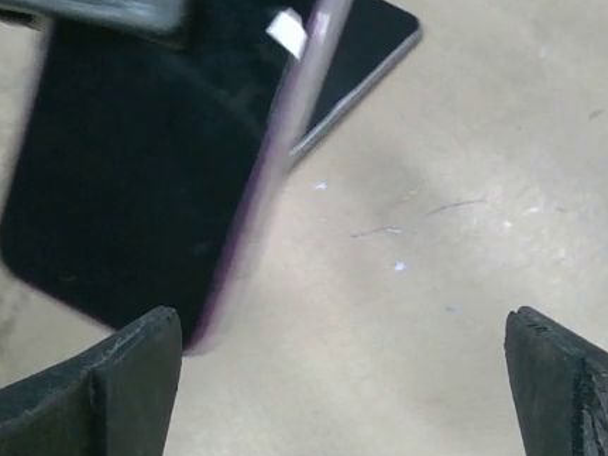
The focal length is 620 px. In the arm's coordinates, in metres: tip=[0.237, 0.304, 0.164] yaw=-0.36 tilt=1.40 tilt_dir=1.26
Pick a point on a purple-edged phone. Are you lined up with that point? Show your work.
Purple-edged phone: at (165, 127)
Spot straight below the gripper: (435, 444)
Gap right in the picture ≈ -0.039 m
Gap up in the picture ≈ 0.043 m
Picture right, in the arm's axes = (cos(yaw), sin(yaw)) = (cos(-0.36), sin(-0.36)) = (0.936, -0.352)
Picture up, in the arm's axes = (-sin(yaw), cos(yaw)) = (0.352, 0.936)
Move = gap right * picture right + gap up * picture up = -0.039 * (0.936, -0.352) + 0.043 * (0.352, 0.936) = (-0.021, 0.054) m
New position = tip + move = (0.237, 0.304) + (-0.021, 0.054) = (0.216, 0.358) m
Distance to move = sqrt((-0.021)^2 + 0.054^2) = 0.058 m
Lined up (within 0.02 m)? 0.058 >= 0.02, so no
